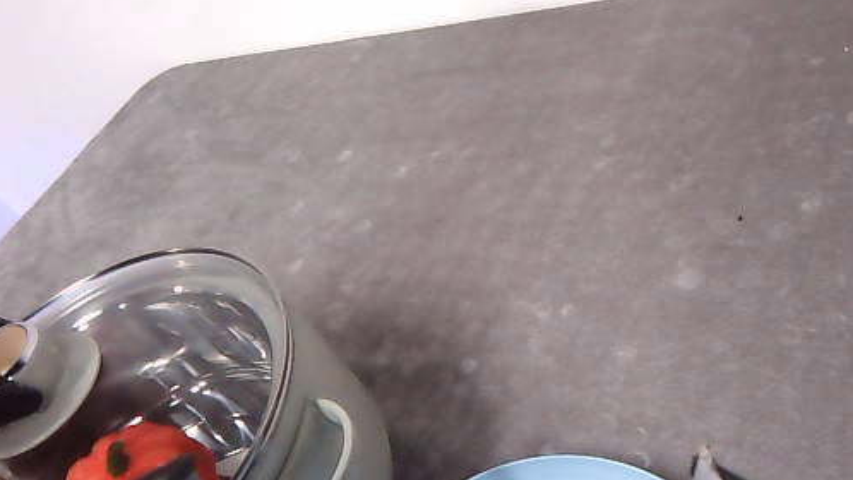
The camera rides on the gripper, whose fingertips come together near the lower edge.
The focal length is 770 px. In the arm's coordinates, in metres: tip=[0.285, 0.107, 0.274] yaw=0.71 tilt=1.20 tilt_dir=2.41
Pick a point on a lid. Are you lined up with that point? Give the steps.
Lid: at (185, 330)
Where the gripper would land if it went straight down: below the image
Gap right in the image: about -0.216 m
Gap up in the image: about 0.257 m
Image right, in the arm's axes = (cos(yaw), sin(yaw)) = (cos(0.71), sin(0.71)) = (0.758, 0.652)
Image up, in the arm's axes = (-sin(yaw), cos(yaw)) = (-0.652, 0.758)
Move = gap right * image right + gap up * image up = -0.216 * (0.758, 0.652) + 0.257 * (-0.652, 0.758) = (-0.331, 0.054) m
Goal = tip + move = (0.285, 0.107) + (-0.331, 0.054) = (-0.046, 0.161) m
Length of the move = sqrt((-0.331)^2 + 0.054^2) = 0.335 m
Lined up (within 0.02 m)? 0.335 >= 0.02, so no
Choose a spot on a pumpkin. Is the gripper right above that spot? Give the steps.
Pumpkin: at (129, 453)
Where the gripper would land if it went straight down: below the image
Gap right in the image: about -0.227 m
Gap up in the image: about 0.169 m
Image right, in the arm's axes = (cos(yaw), sin(yaw)) = (cos(0.71), sin(0.71)) = (0.758, 0.652)
Image up, in the arm's axes = (-sin(yaw), cos(yaw)) = (-0.652, 0.758)
Move = gap right * image right + gap up * image up = -0.227 * (0.758, 0.652) + 0.169 * (-0.652, 0.758) = (-0.282, -0.020) m
Goal = tip + move = (0.285, 0.107) + (-0.282, -0.020) = (0.003, 0.087) m
Length of the move = sqrt((-0.282)^2 + (-0.020)^2) = 0.283 m
Lined up (within 0.02 m)? 0.283 >= 0.02, so no
